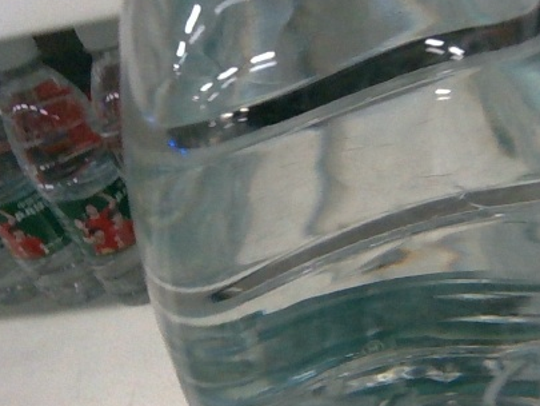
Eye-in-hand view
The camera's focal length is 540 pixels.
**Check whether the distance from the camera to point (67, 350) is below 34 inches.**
yep

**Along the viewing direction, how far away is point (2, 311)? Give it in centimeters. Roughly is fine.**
Its depth is about 50 centimeters.

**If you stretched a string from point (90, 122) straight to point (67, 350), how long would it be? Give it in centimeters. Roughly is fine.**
~19 centimeters

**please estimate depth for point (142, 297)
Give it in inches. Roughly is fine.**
18 inches, roughly.

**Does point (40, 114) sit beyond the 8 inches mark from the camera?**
yep

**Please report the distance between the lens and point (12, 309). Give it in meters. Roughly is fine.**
0.50 meters or so.

